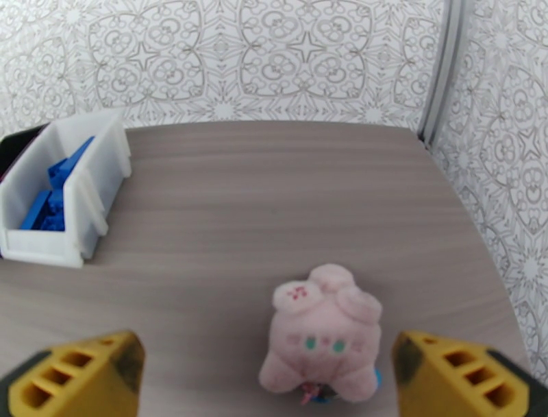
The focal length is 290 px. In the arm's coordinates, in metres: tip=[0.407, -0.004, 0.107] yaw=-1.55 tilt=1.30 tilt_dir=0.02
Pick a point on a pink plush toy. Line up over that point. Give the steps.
Pink plush toy: at (325, 336)
Spot straight below the gripper: (275, 390)
Offset right in the picture: about 0.028 m
Offset up in the picture: about 0.027 m
Picture right, in the arm's axes = (cos(yaw), sin(yaw)) = (cos(-1.55), sin(-1.55)) = (0.021, -1.000)
Picture up, in the arm's axes = (-sin(yaw), cos(yaw)) = (1.000, 0.021)
Move = offset right * picture right + offset up * picture up = 0.028 * (0.021, -1.000) + 0.027 * (1.000, 0.021) = (0.028, -0.027) m
New position = tip + move = (0.407, -0.004) + (0.028, -0.027) = (0.435, -0.031) m
Length of the move = sqrt(0.028^2 + (-0.027)^2) = 0.039 m
Lined up already (within 0.02 m)? 0.039 >= 0.02, so no
